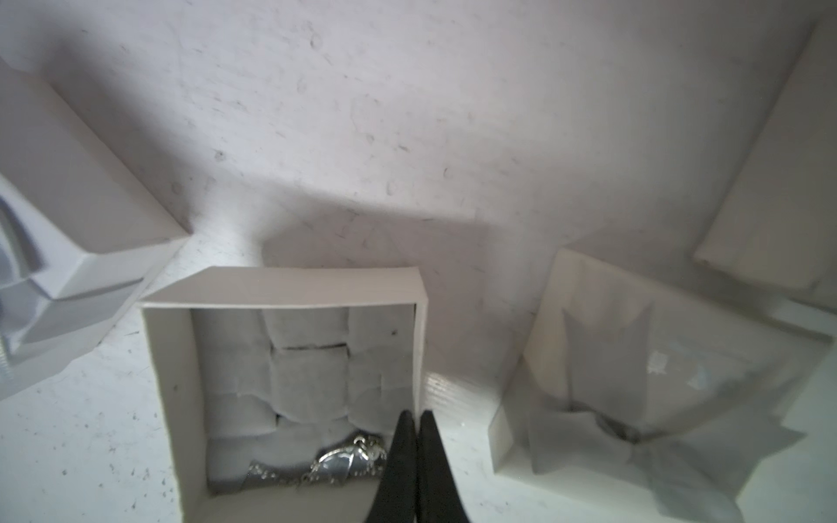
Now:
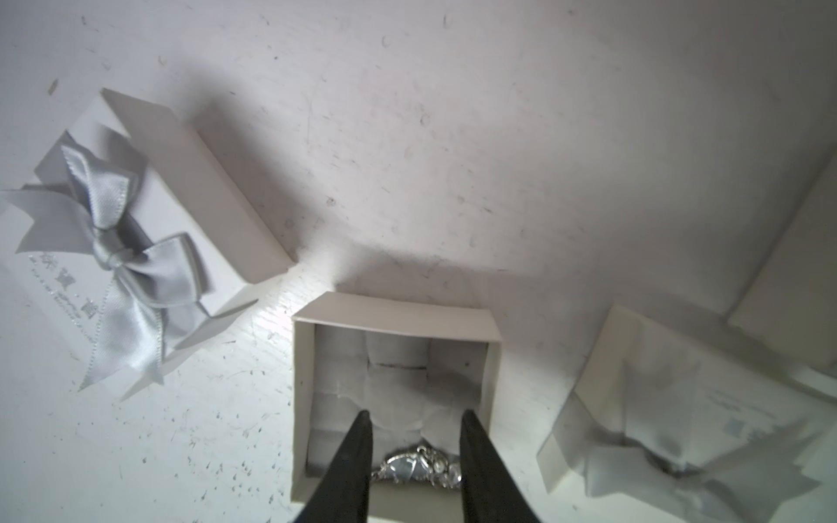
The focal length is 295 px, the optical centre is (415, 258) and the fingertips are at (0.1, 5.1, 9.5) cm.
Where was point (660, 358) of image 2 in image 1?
[611, 305]
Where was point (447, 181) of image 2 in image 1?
[351, 117]
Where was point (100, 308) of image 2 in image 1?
out of view
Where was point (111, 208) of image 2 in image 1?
out of view
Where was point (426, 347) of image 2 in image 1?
[342, 319]
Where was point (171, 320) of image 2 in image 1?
[7, 309]
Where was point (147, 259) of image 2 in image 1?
out of view
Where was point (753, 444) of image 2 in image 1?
[723, 395]
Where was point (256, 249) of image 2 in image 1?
[117, 216]
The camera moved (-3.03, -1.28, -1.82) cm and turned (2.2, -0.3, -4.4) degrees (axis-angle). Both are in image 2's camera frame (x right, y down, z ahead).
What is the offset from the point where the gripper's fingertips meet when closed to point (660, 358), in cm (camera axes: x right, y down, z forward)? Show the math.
Same point in image 1: (611, 305)
Lens distortion: small
Without the rotation = (611, 305) rotated by (-2.2, 0.3, 4.4) degrees = (610, 332)
Parallax in x = 610 − 660 = -50 px
Pixels from centre = 610 − 415 = 195 px
Depth = (focal length × move right − pixels from centre × move ahead) ÷ parallax = (295 × (-3.03) − 195 × (-1.82)) ÷ (-50) = (-893.85 − (-354.9)) ÷ (-50) = -538.95 ÷ (-50) = 10.8 cm
Right of the camera ≈ 9.0 cm
Down from the camera ≈ 3.4 cm
From the fingertips = (right, down, depth) − fingertips = (9.0, 3.4, 10.8) − (0.1, 5.1, 9.5) = (8.9, -1.7, 1.3) cm
Between the fingers? no
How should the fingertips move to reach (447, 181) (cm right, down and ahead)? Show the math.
Same point in image 1: (351, 117)
Lens distortion: small
Without the rotation = (351, 117) rotated by (-2.2, 0.3, 4.4) degrees = (364, 126)
Parallax in x = 364 − 447 = -83 px
Pixels from centre = 364 − 415 = -51 px
Depth = (focal length × move right − pixels from centre × move ahead) ÷ parallax = (295 × (-3.03) − (-51) × (-1.82)) ÷ (-83) = (-893.85 − 92.82) ÷ (-83) = -986.67 ÷ (-83) = 11.9 cm
Right of the camera ≈ 1.3 cm
Down from the camera ≈ -2.9 cm
From the fingertips = (right, down, depth) − fingertips = (1.3, -2.9, 11.9) − (0.1, 5.1, 9.5) = (1.2, -8.0, 2.4) cm
Between the fingers? no
